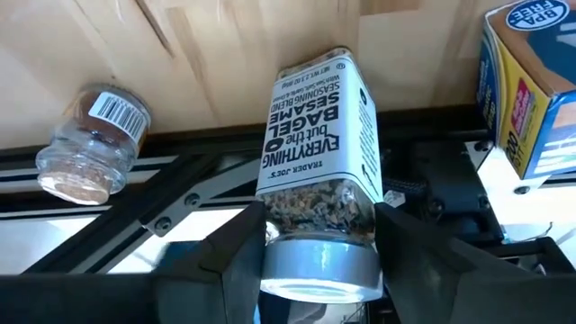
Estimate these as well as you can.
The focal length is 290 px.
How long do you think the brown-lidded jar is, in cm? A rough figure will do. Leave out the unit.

7

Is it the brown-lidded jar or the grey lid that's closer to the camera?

grey lid

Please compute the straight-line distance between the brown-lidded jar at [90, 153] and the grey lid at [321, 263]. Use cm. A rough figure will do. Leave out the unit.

13

